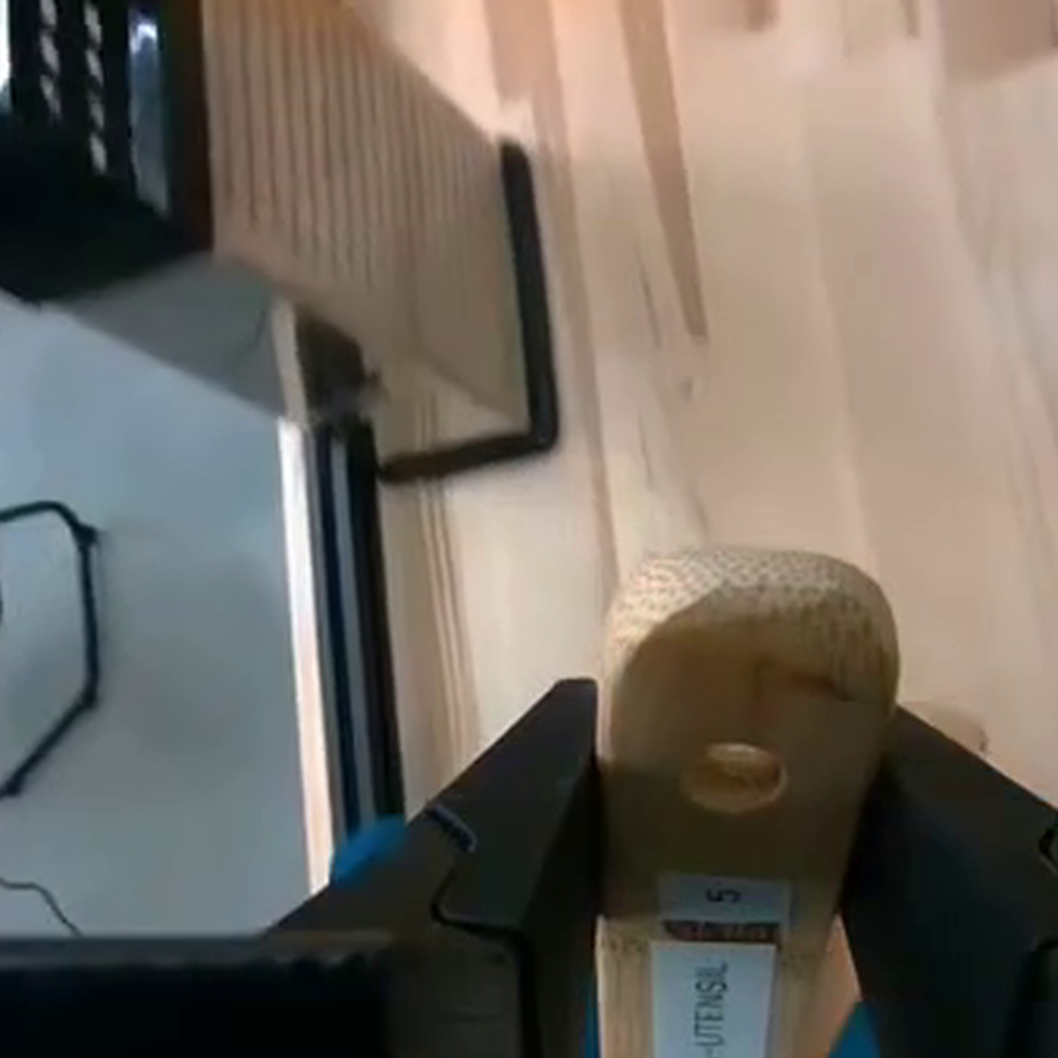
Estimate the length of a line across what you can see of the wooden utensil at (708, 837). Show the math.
True size ≈ 2.0 cm
Edge pixels: (608, 830), (845, 848)
Apparent size = √((845 - 608)² + (848 - 830)²) = 238 px
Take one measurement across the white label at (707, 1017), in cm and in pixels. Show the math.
True size ≈ 1.1 cm
Edge pixels: (655, 1017), (768, 1017)
Apparent size = 768 - 655 = 113 px
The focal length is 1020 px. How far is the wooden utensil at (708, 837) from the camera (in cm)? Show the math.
Distance from the camera = focal length · true size / apparent size = 1020 · 2.0 / 238 = 8.6 cm
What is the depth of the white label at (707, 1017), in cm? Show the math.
Distance from the camera = focal length · true size / apparent size = 1020 · 1.1 / 113 = 9.9 cm
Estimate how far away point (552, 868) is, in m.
0.069
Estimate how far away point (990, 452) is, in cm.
32.8
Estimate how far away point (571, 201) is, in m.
0.391
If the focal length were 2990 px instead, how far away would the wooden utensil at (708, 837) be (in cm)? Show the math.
Distance from the camera = focal length · true size / apparent size = 2990 · 2.0 / 238 = 25.1 cm
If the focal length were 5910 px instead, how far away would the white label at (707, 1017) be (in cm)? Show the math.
Distance from the camera = focal length · true size / apparent size = 5910 · 1.1 / 113 = 57.5 cm
